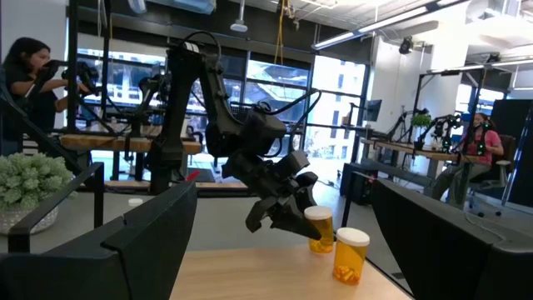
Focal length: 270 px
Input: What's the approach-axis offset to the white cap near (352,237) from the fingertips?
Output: About 23.0 centimetres.
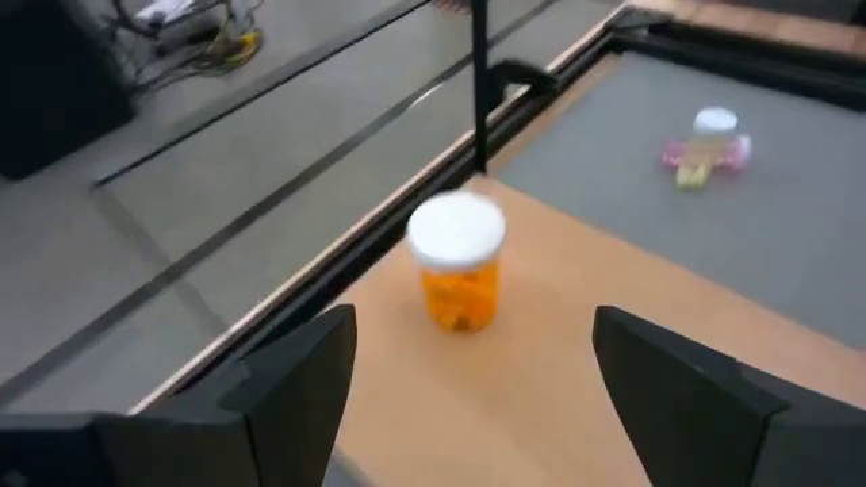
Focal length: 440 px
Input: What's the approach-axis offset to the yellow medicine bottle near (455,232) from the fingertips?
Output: About 9.4 centimetres.
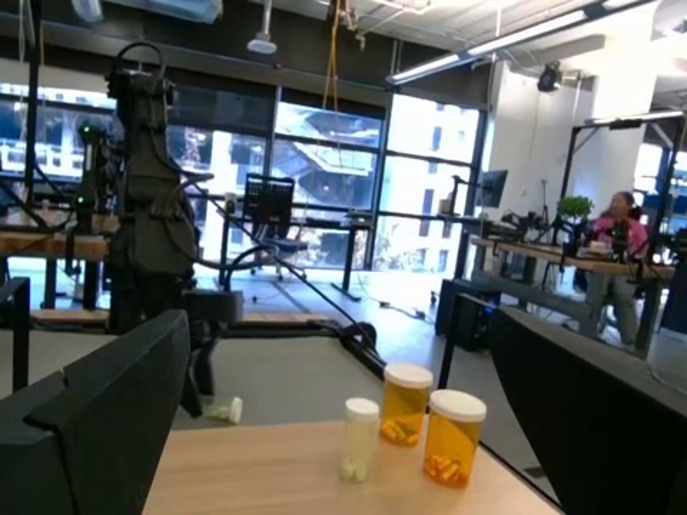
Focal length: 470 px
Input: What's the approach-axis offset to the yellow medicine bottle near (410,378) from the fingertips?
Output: About 26.7 centimetres.
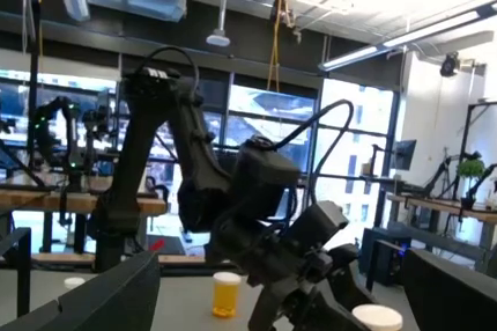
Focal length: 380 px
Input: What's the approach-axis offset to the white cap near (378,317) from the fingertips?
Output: About 20.4 centimetres.
